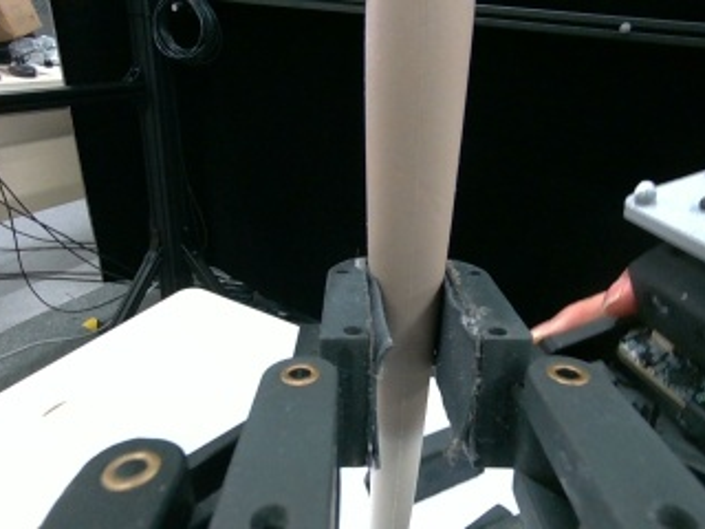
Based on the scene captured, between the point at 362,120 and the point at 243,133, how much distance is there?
36.6 centimetres

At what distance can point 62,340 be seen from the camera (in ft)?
4.939

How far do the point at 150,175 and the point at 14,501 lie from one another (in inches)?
44.85

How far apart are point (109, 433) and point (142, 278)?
1.119 m

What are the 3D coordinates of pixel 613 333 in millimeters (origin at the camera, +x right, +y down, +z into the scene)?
(92, 24, 165)

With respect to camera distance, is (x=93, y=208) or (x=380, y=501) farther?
(x=93, y=208)

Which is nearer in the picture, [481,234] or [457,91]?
[457,91]

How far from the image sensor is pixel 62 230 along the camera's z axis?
1678 millimetres

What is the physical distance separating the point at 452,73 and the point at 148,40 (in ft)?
4.422

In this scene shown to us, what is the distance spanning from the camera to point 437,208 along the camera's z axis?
86mm

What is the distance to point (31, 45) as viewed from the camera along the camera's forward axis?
1630 mm

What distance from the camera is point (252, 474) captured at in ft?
0.171

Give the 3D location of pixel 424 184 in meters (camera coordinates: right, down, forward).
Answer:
(0.012, -0.014, 0.082)

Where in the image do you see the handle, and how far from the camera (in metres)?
(406, 221), 0.086 metres

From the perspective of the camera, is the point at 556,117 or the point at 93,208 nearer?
the point at 556,117

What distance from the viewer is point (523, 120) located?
0.960 meters

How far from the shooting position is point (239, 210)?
142.6cm

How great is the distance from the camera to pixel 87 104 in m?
1.160
